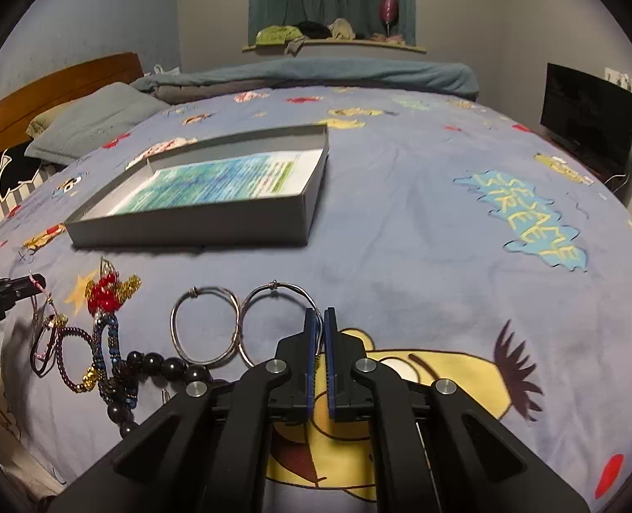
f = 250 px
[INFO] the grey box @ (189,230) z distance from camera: 0.165m
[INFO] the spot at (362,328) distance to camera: 0.125m
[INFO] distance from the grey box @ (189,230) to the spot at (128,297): 0.069m
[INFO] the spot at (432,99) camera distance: 0.708m
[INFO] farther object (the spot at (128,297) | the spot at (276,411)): the spot at (128,297)
